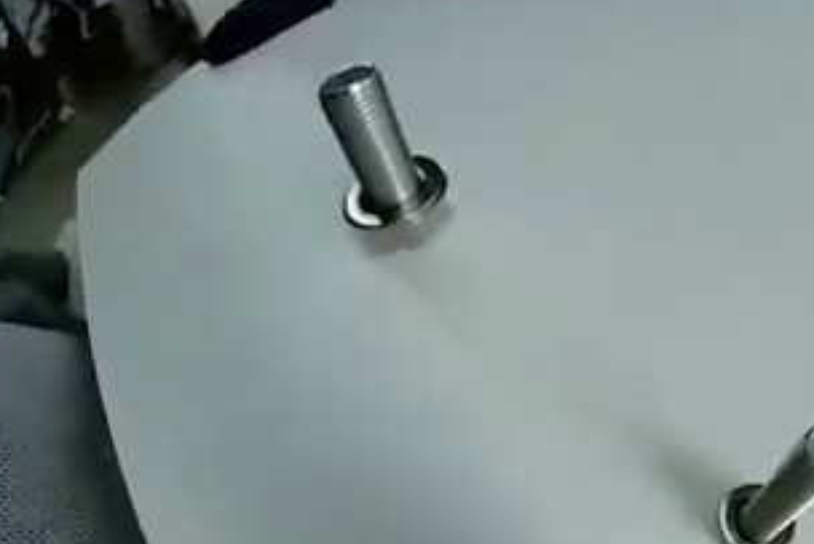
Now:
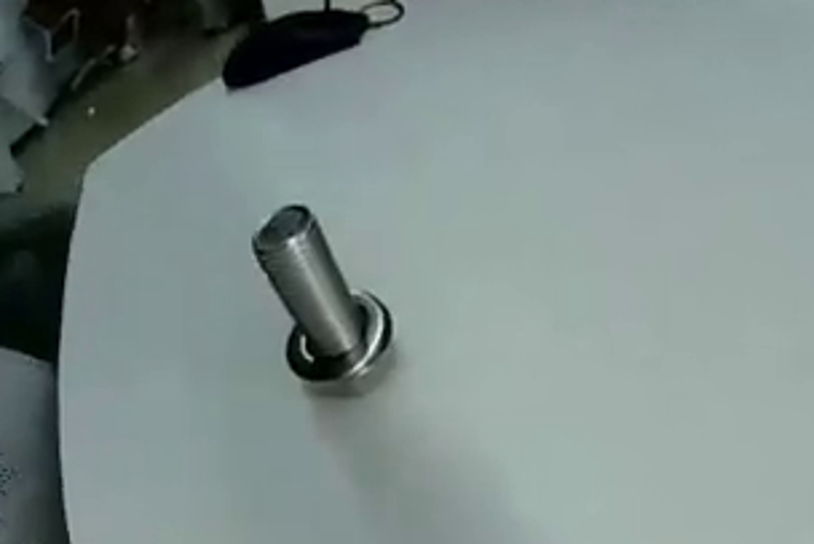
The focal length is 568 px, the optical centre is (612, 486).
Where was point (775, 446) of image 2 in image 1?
[810, 231]
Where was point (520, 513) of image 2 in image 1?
[595, 306]
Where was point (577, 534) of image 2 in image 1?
[652, 315]
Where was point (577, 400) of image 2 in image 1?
[625, 214]
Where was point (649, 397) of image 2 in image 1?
[689, 205]
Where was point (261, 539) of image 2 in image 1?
[333, 387]
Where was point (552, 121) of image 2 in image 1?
[541, 26]
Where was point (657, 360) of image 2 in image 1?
[689, 178]
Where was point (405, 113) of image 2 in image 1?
[399, 43]
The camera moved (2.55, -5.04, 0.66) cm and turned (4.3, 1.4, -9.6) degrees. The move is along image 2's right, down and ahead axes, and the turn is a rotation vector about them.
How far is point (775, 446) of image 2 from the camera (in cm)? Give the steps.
Match in image 1: (810, 231)
Lens distortion: too large to triangulate
Depth ≈ 17.6 cm
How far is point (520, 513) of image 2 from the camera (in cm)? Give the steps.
Match in image 1: (595, 306)
Lens distortion: small
Without the rotation = (595, 306) rotated by (-4.3, -1.4, 9.6) degrees = (608, 350)
Parallax in y = 350 - 513 = -163 px
Pixels from centre = 350 - 486 = -136 px
Depth = (focal length × move down - pixels from centre × move ahead) / parallax = (568 × (-5.04) - (-136) × 0.66) / (-163) = (-2862.72 - (-89.76)) / (-163) = -2772.96 / (-163) = 17.0 cm
